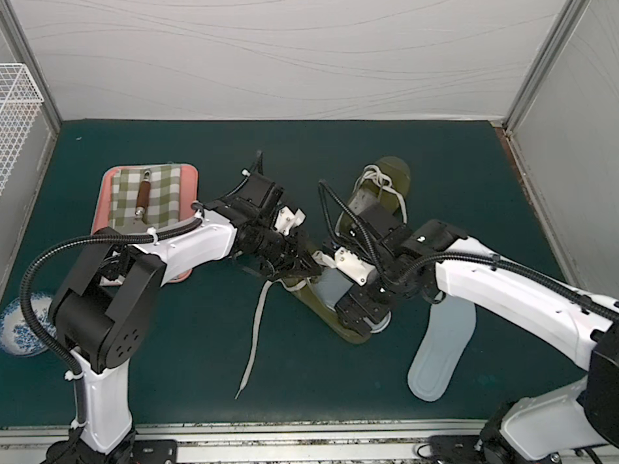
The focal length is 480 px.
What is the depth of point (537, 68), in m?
1.124
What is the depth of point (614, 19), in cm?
92.6
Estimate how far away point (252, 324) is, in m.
0.894
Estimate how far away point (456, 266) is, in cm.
56.3
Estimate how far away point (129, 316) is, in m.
0.494
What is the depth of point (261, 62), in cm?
114.7
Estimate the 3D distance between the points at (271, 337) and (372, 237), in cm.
33.0
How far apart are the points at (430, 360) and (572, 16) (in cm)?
76.4
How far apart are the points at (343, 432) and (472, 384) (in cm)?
24.5
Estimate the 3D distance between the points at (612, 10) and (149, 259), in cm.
98.4
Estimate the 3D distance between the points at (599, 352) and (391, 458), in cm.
46.6
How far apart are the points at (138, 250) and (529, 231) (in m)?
0.898
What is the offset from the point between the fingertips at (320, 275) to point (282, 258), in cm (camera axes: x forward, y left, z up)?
-6.8, 7.2, 4.4
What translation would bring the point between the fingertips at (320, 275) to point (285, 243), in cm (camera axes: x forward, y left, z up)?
-6.0, 6.6, 6.7
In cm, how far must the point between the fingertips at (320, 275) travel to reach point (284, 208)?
13.9
